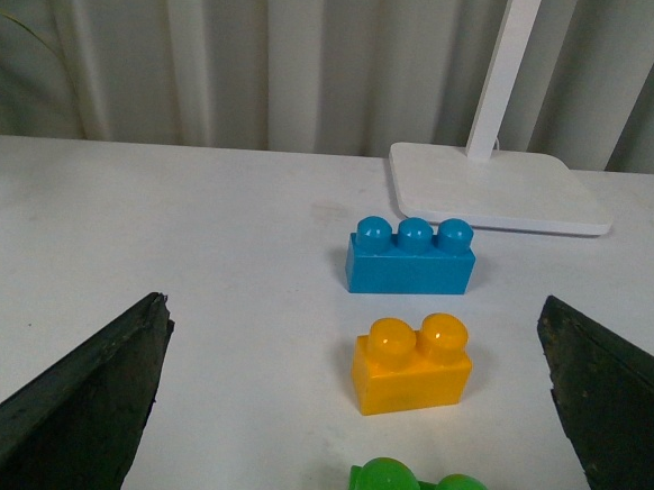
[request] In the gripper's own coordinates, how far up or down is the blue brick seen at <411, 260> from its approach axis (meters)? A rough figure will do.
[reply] 0.13 m down.
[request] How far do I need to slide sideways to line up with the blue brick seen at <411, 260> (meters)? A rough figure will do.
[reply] 0.07 m to the right.
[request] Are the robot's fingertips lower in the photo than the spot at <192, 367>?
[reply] No.
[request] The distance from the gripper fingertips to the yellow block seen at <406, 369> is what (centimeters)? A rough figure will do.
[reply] 17 cm.
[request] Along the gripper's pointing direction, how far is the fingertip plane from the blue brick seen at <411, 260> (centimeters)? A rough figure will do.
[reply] 21 cm.
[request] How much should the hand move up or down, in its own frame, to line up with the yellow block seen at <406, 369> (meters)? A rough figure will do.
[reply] 0.13 m down.
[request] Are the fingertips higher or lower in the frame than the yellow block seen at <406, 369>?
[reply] Higher.
